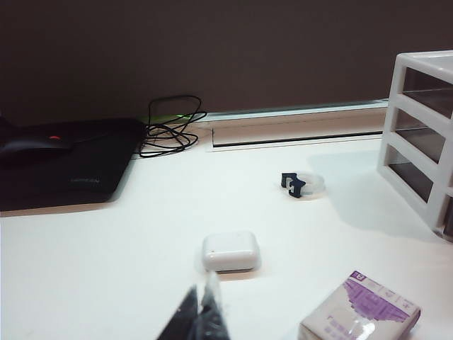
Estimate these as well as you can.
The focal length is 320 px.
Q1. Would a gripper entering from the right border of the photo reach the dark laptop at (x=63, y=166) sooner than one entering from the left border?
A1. No.

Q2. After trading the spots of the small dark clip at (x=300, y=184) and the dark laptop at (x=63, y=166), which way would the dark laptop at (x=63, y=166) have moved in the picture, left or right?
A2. Right.

